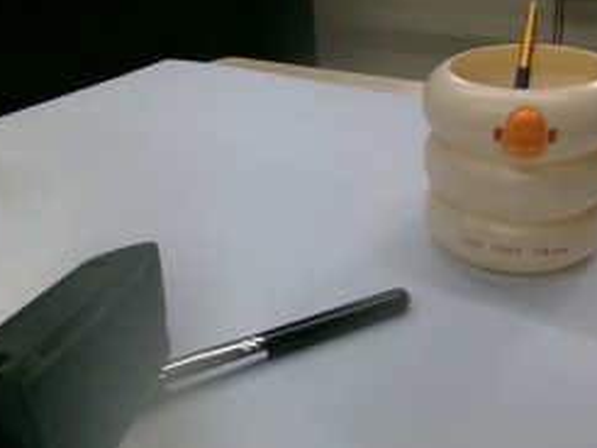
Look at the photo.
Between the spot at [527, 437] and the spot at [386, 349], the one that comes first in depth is the spot at [527, 437].
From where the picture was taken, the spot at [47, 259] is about 0.348 m away.
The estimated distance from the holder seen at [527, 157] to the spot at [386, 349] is 0.107 m.
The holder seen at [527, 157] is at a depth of 0.223 m.
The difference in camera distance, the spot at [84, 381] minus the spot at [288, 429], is -0.141 m.
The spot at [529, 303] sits 0.249 m from the camera.
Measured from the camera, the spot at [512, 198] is 0.241 m away.
